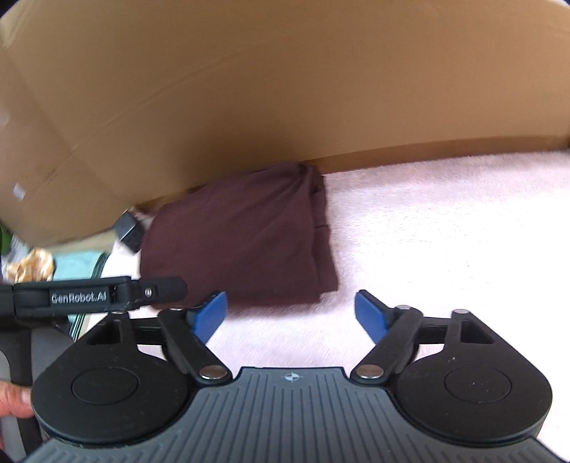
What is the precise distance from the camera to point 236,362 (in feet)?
0.90

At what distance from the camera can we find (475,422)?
3.5cm

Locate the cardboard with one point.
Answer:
(285, 89)

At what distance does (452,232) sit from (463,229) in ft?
0.05

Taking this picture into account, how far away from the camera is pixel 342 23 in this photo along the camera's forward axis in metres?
0.20

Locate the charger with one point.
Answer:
(130, 228)

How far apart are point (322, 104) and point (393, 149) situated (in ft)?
0.37

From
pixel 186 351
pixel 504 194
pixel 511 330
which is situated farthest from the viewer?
pixel 504 194

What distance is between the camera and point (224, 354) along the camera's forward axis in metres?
0.28

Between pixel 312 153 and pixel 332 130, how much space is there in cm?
4.5

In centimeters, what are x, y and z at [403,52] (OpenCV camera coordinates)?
(12.4, -21.1, 22.1)

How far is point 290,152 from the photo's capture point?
348 mm

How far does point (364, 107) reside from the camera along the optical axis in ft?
0.94

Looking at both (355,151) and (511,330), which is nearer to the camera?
(511,330)

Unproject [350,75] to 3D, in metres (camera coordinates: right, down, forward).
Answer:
(0.067, -0.189, 0.255)

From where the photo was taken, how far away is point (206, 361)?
0.205 feet

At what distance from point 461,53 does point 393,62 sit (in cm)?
9.1

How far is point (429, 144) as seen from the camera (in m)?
0.31

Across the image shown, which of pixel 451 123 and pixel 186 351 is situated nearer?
pixel 186 351
